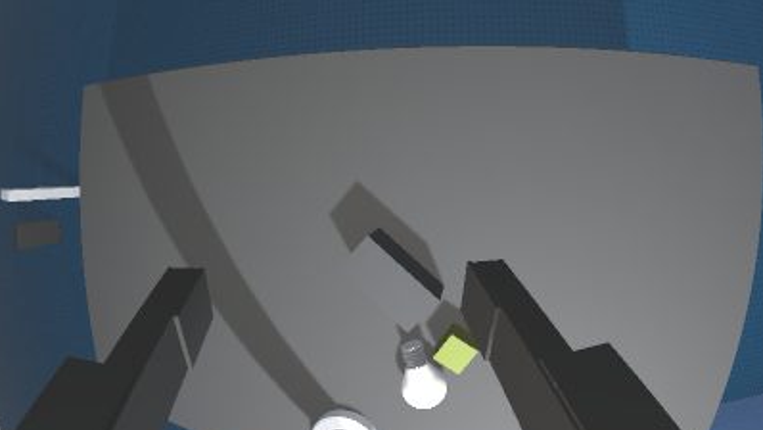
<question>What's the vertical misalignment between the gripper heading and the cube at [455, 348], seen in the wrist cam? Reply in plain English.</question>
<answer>The up/down move of the end effector in its own frame that lines it up with the cube at [455, 348] is 209 mm down.</answer>
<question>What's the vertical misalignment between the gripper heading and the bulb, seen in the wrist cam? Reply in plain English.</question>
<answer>The up/down move of the end effector in its own frame that lines it up with the bulb is 244 mm down.</answer>
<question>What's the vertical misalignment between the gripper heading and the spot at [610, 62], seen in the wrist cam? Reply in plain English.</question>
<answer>The up/down move of the end effector in its own frame that lines it up with the spot at [610, 62] is 94 mm up.</answer>
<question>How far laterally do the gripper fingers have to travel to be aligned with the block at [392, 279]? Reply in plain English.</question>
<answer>The left-right offset of the block at [392, 279] with respect to the end effector is 57 mm right.</answer>
